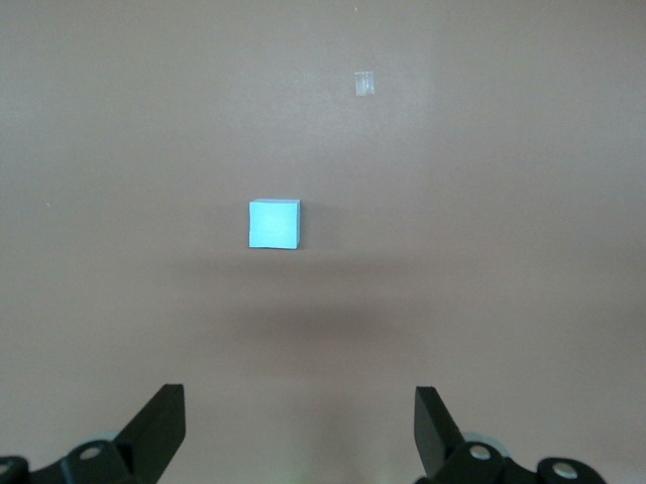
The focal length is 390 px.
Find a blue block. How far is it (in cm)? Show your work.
Position in the image: (275, 219)
Opposite edges: (249, 223), (299, 223)
Apparent size = 299 − 249 = 50 px
Actual size ≈ 6.6 cm
Distance = focal length × actual size ÷ apparent size = 390 × 6.6 ÷ 50 = 51.5 cm
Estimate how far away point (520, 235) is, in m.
0.572
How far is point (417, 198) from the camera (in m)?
0.558
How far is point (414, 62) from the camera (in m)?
0.516
